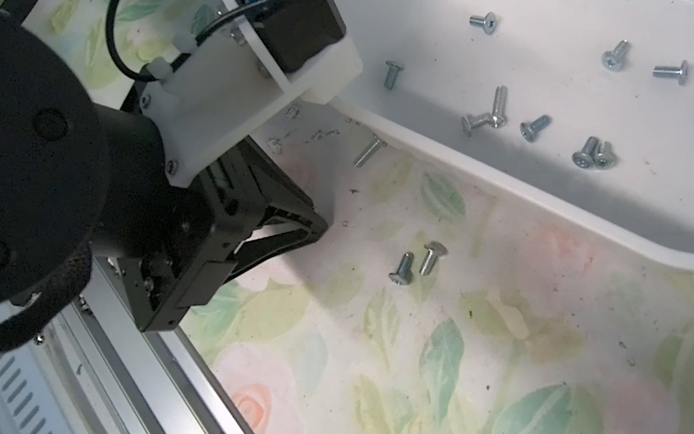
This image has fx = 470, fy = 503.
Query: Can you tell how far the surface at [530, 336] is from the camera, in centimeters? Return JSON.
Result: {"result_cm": 23.1}
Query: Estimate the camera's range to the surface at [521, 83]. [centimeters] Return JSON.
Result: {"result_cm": 26.6}
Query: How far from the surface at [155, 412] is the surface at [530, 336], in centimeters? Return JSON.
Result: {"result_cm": 23.6}
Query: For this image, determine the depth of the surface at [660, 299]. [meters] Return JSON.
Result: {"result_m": 0.208}
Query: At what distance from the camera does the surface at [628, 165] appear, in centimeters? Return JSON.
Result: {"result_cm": 22.8}
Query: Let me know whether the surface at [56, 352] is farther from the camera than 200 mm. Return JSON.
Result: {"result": true}
